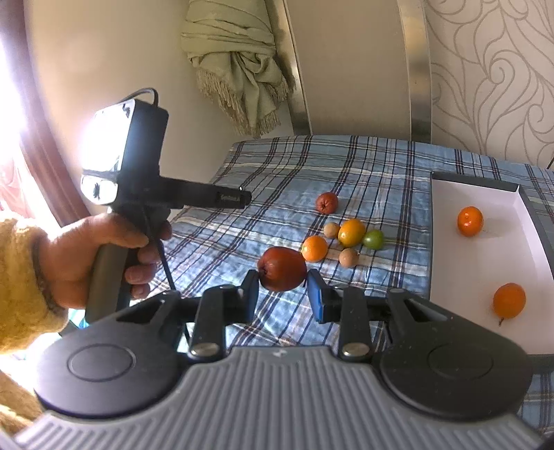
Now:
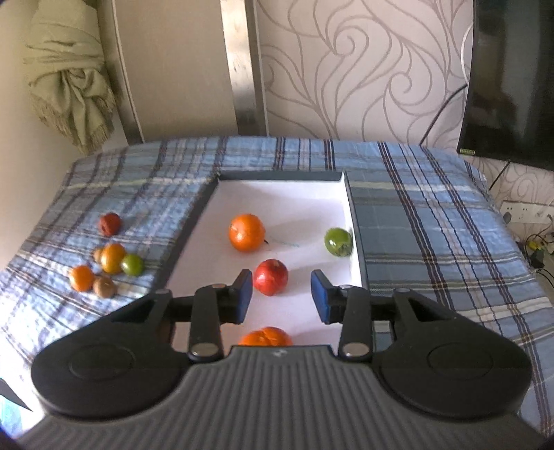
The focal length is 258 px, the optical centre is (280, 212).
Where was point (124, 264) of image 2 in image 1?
[367, 238]
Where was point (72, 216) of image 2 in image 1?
[260, 191]
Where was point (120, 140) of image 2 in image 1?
[285, 128]
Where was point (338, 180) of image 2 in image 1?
[515, 192]
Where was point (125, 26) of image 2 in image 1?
[299, 21]
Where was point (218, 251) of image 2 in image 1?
[447, 234]
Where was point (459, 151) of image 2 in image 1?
out of view
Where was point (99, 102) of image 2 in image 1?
[270, 89]
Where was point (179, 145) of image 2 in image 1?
[370, 142]
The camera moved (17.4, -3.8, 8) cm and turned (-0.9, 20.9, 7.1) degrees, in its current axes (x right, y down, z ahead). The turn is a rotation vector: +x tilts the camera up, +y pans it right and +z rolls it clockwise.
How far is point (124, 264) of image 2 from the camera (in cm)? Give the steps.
Same point in image 1: (367, 238)
Lens distortion: too large to triangulate
Depth ≈ 24.9 cm
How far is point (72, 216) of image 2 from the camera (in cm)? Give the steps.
Same point in image 1: (260, 191)
Lens distortion: too large to triangulate
Depth ≈ 36.4 cm
